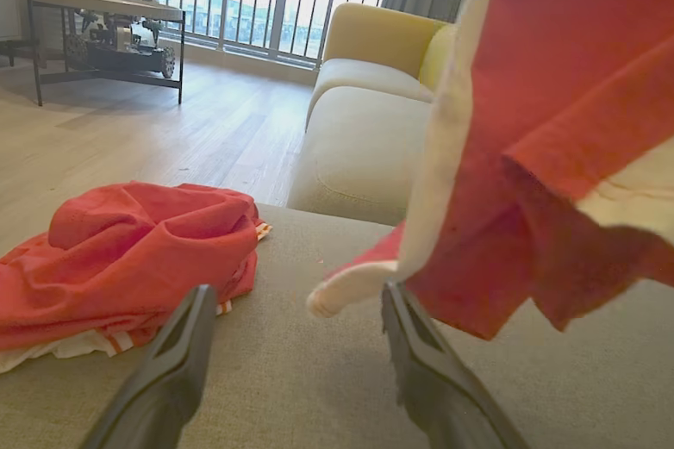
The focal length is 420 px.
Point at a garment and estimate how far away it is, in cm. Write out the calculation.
Position in the image: (140, 240)
Opposite edges: (69, 200), (128, 348)
Size in pixels = √((128 - 69)² + (348 - 200)²) = 159 px
True size ≈ 9.7 cm
Depth = focal length × true size / size in pixels = 420 × 9.7 / 159 = 25.6 cm
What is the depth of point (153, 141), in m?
1.716
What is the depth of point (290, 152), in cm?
195.3
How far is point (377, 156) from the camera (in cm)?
80.4
